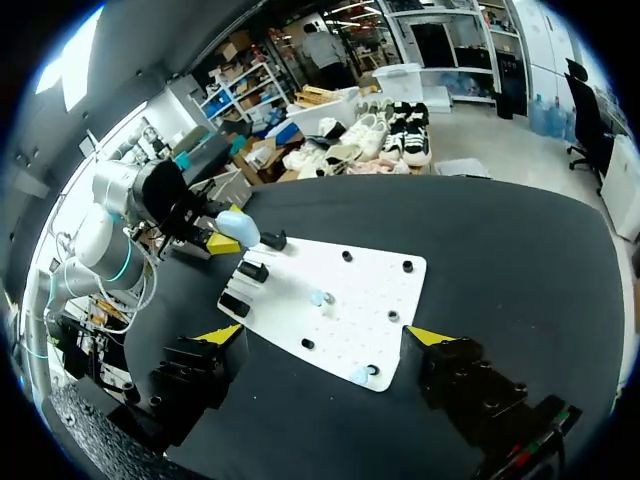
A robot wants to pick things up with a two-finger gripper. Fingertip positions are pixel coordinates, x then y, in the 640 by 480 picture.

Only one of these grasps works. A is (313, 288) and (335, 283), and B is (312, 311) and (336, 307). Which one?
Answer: B

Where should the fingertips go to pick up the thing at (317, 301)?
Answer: [[309, 304], [341, 304]]

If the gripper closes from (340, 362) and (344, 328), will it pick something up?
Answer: No

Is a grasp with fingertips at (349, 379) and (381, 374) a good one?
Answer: Yes

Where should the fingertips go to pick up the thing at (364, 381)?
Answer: [[362, 394], [368, 357]]

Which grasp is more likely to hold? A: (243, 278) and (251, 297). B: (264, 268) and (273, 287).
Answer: B

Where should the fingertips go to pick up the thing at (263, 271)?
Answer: [[250, 290], [285, 266]]

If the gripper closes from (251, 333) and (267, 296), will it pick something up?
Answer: No

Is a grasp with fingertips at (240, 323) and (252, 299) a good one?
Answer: Yes

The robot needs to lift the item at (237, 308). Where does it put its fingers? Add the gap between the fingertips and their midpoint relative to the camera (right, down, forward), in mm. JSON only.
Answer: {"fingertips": [[231, 319], [243, 294]], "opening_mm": 44, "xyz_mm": [-133, 86, 297]}

